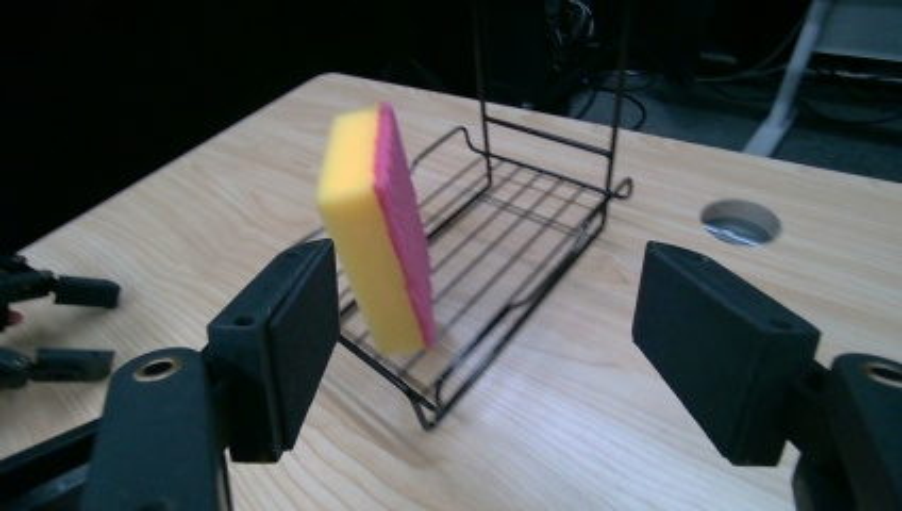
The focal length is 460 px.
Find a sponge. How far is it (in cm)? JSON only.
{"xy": [366, 237], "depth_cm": 18.7}
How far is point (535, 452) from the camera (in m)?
0.235
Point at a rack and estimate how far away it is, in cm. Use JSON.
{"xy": [554, 139], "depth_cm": 32.2}
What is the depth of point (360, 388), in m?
0.279
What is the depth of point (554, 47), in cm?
159.2
